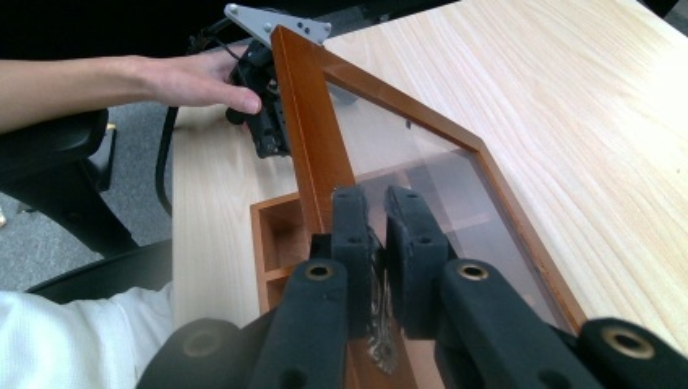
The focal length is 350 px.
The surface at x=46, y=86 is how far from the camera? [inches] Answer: about 13.0 inches
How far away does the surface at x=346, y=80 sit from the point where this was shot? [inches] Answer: about 8.3 inches
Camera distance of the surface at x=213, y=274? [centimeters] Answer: about 32.7 centimeters
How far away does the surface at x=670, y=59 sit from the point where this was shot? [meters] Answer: about 0.384 meters
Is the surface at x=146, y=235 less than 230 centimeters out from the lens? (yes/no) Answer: yes
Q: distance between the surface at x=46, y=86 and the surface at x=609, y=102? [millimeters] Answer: about 559 millimeters
